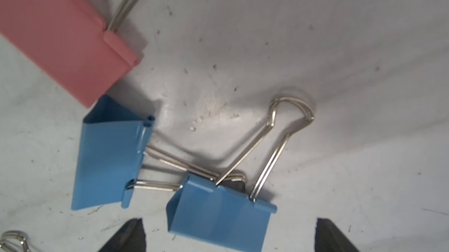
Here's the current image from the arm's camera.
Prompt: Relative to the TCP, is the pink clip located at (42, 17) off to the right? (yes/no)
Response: no

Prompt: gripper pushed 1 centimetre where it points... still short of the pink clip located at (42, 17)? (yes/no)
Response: yes

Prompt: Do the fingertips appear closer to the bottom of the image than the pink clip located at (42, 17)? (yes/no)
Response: Yes.

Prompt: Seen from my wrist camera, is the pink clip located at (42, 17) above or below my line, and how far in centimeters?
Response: Around 7.3 centimetres up, I think.

